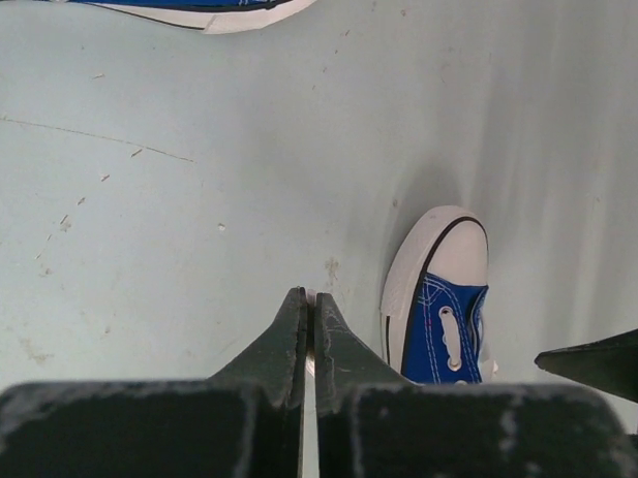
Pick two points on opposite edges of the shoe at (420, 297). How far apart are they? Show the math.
Physical size ≈ 7.9 cm
Edge pixels: (382, 300), (487, 293)
Size in the image = √((487 - 382)² + (300 - 293)²) = 105 px
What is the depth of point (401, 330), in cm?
30.5
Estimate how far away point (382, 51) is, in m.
0.304
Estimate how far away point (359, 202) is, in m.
0.302
